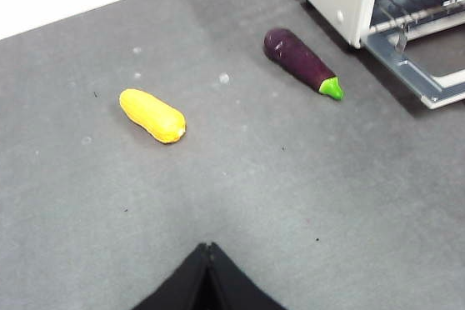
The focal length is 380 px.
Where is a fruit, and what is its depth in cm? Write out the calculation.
Pixel: (152, 116)
Opposite edges: (142, 127), (162, 101)
Size in pixels = √((162 − 142)² + (127 − 101)²) = 33 px
Physical size ≈ 4.5 cm
Depth = focal length × physical size / size in pixels = 380 × 4.5 / 33 = 51.8 cm
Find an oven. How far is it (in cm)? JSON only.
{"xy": [342, 3], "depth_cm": 53.9}
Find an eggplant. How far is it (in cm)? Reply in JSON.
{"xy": [301, 62], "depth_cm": 54.4}
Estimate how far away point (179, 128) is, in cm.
50.7
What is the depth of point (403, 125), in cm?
48.4
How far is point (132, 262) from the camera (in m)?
0.431
